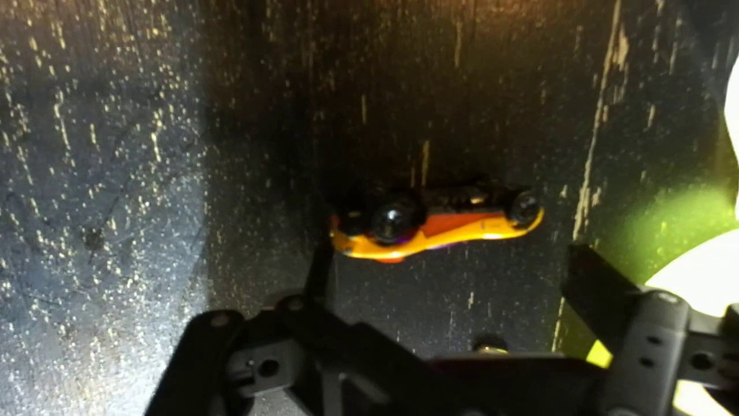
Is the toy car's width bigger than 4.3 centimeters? no
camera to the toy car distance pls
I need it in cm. 12.9
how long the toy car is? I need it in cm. 6.9
